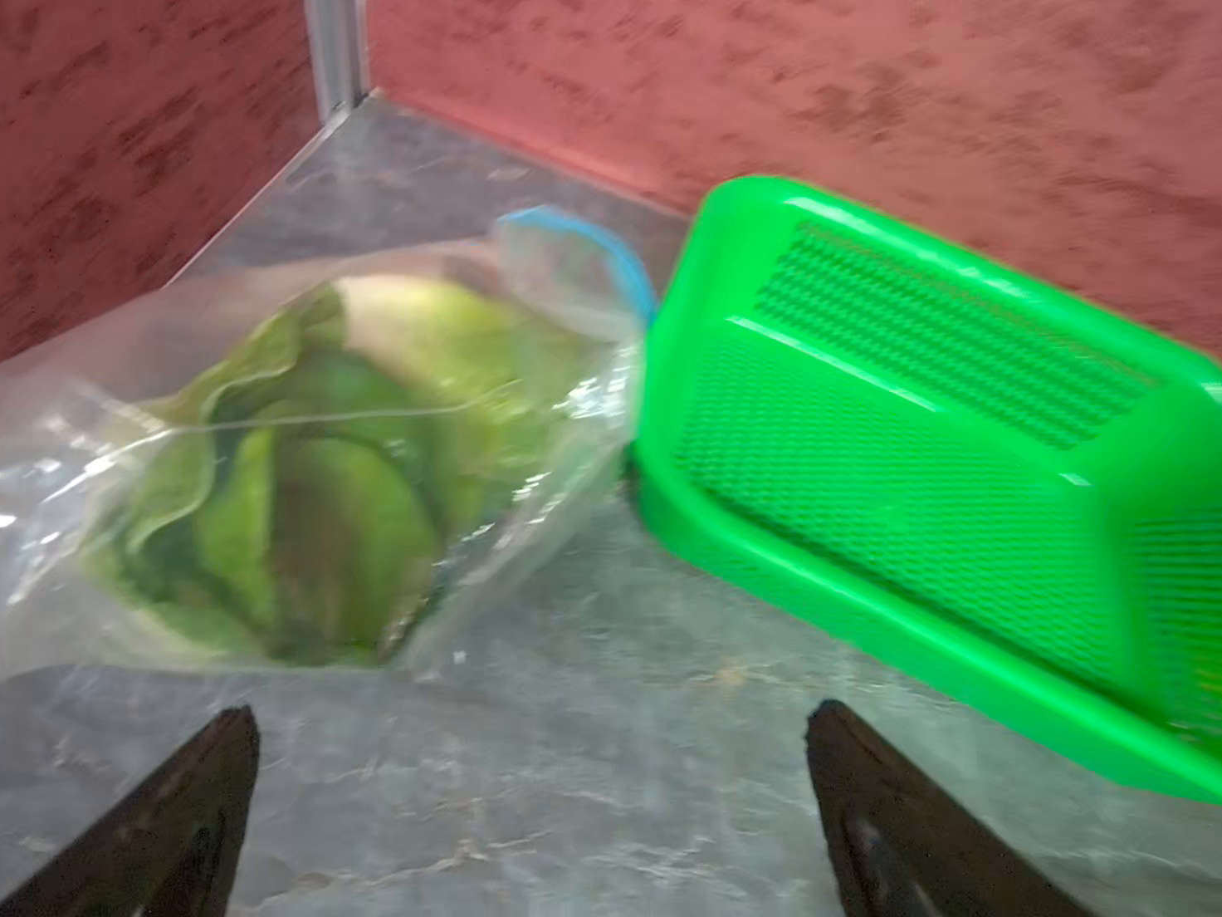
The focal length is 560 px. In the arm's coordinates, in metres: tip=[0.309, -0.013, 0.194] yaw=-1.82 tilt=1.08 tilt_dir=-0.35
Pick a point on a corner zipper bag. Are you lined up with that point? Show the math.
Corner zipper bag: pixel (25, 438)
Where the gripper would land if lowered straight down: (459, 791)
Gap right in the image ~ -0.107 m
Gap up in the image ~ 0.051 m
Image right, in the arm's axes = (cos(yaw), sin(yaw)) = (cos(-1.82), sin(-1.82)) = (-0.247, -0.969)
Image up, in the arm's axes = (-sin(yaw), cos(yaw)) = (0.969, -0.247)
Move = gap right * image right + gap up * image up = -0.107 * (-0.247, -0.969) + 0.051 * (0.969, -0.247) = (0.076, 0.091) m
Target = tip + move = (0.309, -0.013) + (0.076, 0.091) = (0.385, 0.078) m
Distance to move = sqrt(0.076**2 + 0.091**2) = 0.119 m
Lined up (within 0.02 m)? 0.119 >= 0.02, so no
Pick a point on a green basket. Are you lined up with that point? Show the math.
Green basket: pixel (947, 438)
Where the gripper would land if lowered straight down: (459, 791)
Gap right in the image ~ 0.336 m
Gap up in the image ~ 0.201 m
Image right, in the arm's axes = (cos(yaw), sin(yaw)) = (cos(-1.82), sin(-1.82)) = (-0.247, -0.969)
Image up, in the arm's axes = (-sin(yaw), cos(yaw)) = (0.969, -0.247)
Move = gap right * image right + gap up * image up = 0.336 * (-0.247, -0.969) + 0.201 * (0.969, -0.247) = (0.112, -0.375) m
Target = tip + move = (0.309, -0.013) + (0.112, -0.375) = (0.421, -0.388) m
Distance to move = sqrt(0.112**2 + (-0.375)**2) = 0.391 m
Lined up (within 0.02 m)? 0.391 >= 0.02, so no
